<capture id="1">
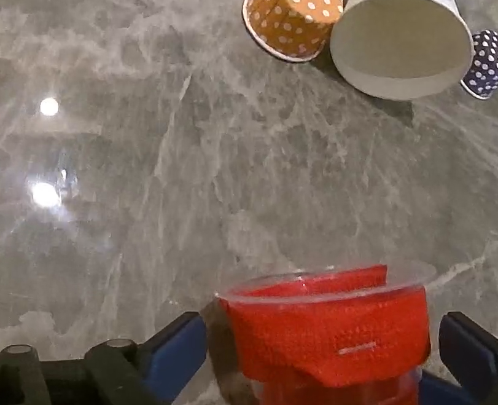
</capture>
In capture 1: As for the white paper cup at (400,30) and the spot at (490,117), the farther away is the spot at (490,117).
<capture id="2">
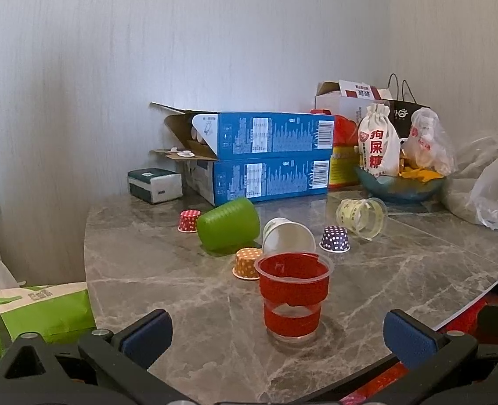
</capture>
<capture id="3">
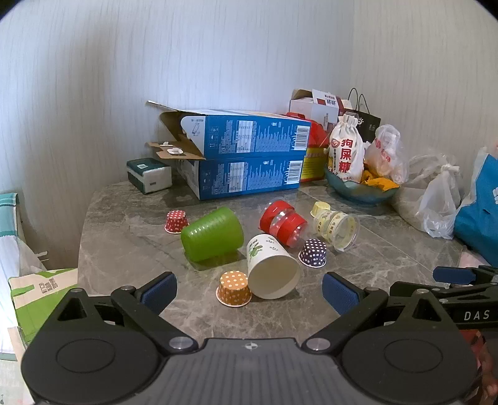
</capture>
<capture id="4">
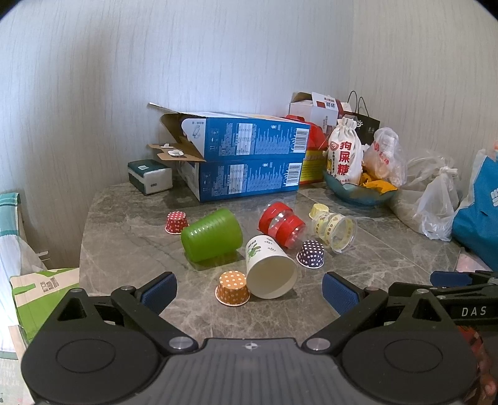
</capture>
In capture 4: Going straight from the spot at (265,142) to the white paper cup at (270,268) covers 36cm.
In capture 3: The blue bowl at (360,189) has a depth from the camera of 55cm.
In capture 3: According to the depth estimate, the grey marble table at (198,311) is 27cm from the camera.
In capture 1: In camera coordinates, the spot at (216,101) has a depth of 20cm.
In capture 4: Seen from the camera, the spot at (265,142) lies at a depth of 55cm.
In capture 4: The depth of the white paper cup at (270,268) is 29cm.
